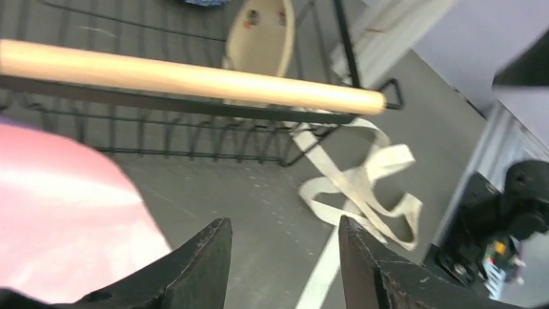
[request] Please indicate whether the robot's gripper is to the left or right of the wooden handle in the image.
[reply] right
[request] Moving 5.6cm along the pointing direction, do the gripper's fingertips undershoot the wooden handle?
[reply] Yes.
